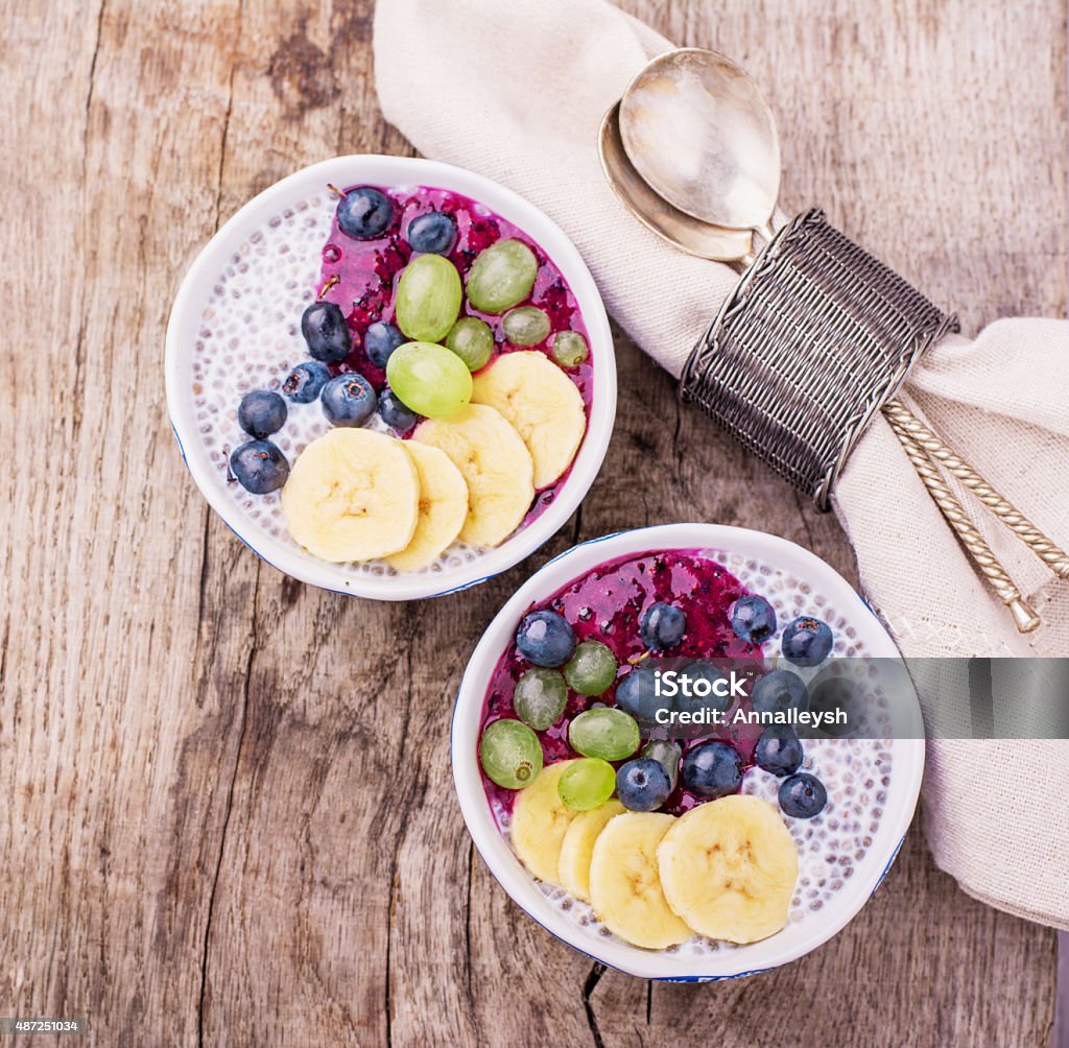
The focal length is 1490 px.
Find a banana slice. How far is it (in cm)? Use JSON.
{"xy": [730, 868], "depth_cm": 33.8}
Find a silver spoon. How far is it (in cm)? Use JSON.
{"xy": [736, 185], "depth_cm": 36.6}
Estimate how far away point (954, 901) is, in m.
0.379
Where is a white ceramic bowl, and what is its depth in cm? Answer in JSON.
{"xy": [529, 886], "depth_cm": 34.3}
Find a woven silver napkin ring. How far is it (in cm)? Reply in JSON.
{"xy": [810, 352], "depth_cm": 35.3}
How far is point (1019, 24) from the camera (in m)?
0.391
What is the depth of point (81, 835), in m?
0.381
